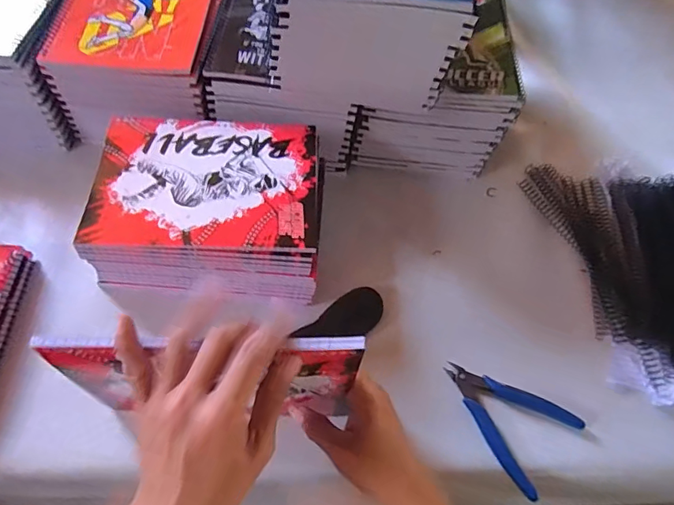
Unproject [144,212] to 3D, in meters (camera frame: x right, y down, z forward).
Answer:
(-0.166, -0.035, 0.396)

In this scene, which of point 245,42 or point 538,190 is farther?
point 538,190

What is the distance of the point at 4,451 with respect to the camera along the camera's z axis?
0.372 m

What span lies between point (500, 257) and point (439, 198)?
101mm

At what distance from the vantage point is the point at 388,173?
553mm

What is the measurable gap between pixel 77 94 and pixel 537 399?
0.545 m

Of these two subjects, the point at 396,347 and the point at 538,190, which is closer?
the point at 396,347

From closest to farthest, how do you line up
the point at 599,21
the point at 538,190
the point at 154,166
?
the point at 154,166
the point at 538,190
the point at 599,21

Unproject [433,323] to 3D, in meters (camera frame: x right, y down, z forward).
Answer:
(0.095, 0.070, 0.452)

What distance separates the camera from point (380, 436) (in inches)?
12.83

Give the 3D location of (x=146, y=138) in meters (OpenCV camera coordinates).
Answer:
(-0.182, -0.109, 0.437)

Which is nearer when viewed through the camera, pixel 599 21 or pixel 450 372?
pixel 450 372

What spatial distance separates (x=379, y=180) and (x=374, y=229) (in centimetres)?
7.2

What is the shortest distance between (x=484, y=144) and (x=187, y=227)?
0.329 m

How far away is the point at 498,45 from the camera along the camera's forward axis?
50.2 centimetres

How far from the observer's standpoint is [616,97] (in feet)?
2.175

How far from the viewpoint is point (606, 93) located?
0.666 metres

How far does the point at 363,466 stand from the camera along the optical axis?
1.090 ft

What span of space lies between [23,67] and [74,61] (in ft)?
0.165

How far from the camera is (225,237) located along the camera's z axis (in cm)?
38.9

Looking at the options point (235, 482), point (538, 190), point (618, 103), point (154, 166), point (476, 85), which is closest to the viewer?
point (235, 482)

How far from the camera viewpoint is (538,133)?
58.4cm

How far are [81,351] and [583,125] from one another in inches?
24.24
